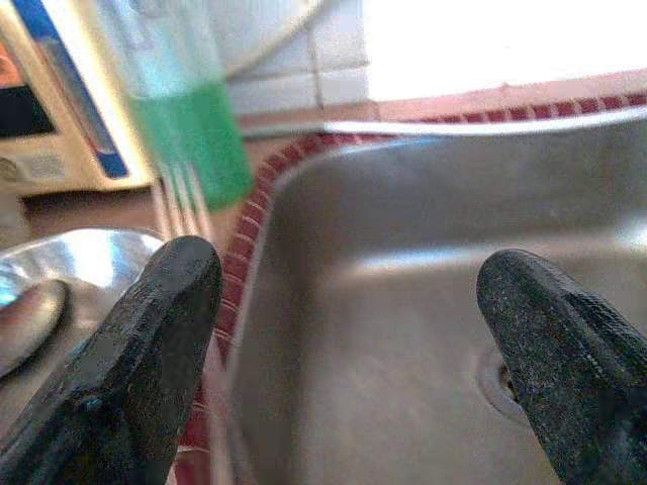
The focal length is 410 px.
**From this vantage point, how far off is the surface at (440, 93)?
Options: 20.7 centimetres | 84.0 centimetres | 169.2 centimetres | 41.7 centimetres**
41.7 centimetres

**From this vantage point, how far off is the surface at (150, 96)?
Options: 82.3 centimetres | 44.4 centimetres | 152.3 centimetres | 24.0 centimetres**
24.0 centimetres

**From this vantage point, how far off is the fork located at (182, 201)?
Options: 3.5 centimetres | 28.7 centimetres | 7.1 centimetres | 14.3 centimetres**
28.7 centimetres

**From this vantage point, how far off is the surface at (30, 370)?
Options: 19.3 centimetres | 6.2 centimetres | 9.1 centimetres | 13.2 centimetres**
19.3 centimetres

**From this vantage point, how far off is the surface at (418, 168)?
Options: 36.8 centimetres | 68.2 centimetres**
36.8 centimetres

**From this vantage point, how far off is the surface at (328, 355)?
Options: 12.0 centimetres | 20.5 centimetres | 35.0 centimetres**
35.0 centimetres

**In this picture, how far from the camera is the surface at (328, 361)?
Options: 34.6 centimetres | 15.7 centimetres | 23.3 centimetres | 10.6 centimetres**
34.6 centimetres

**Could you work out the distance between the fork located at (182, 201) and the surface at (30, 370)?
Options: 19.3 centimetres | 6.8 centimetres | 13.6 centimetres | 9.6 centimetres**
13.6 centimetres

